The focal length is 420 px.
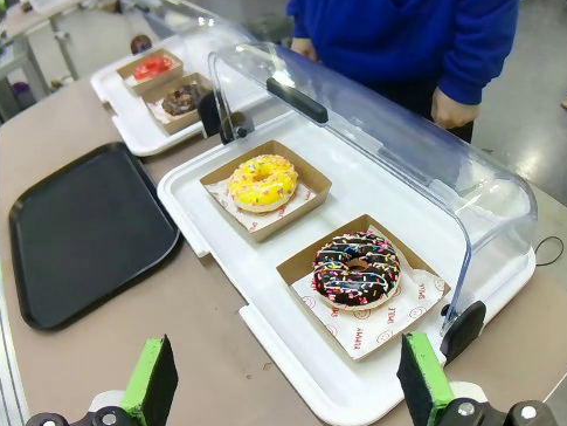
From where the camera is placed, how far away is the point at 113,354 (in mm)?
452

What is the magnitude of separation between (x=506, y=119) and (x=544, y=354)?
187.6 centimetres

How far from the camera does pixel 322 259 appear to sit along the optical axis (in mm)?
452

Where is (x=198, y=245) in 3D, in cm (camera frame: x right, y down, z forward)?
(-10.5, 3.9, 51.3)

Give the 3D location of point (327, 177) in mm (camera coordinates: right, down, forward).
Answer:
(57, -46, 540)

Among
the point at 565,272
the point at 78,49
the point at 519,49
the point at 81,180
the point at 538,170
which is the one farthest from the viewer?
the point at 78,49

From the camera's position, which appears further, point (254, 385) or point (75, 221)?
point (75, 221)

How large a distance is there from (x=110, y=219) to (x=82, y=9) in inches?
193.00

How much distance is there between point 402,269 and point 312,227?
5.45 inches

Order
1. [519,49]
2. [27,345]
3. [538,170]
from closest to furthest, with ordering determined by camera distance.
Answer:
[27,345] → [538,170] → [519,49]

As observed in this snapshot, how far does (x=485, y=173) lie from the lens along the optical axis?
321 mm

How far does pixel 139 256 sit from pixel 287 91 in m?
0.306

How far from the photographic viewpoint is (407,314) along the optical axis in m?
0.412

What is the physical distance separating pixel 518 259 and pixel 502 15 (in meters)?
0.392

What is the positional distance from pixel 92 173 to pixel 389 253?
53.7 centimetres

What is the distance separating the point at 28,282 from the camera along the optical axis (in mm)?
549

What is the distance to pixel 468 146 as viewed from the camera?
35.4 cm

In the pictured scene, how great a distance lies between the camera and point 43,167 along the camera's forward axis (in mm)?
754

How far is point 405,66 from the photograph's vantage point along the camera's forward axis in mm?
680

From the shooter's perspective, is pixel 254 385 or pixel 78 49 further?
pixel 78 49

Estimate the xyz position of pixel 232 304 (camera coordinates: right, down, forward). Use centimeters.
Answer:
(-6.0, 10.6, 47.8)

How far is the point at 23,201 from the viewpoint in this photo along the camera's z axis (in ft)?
2.251
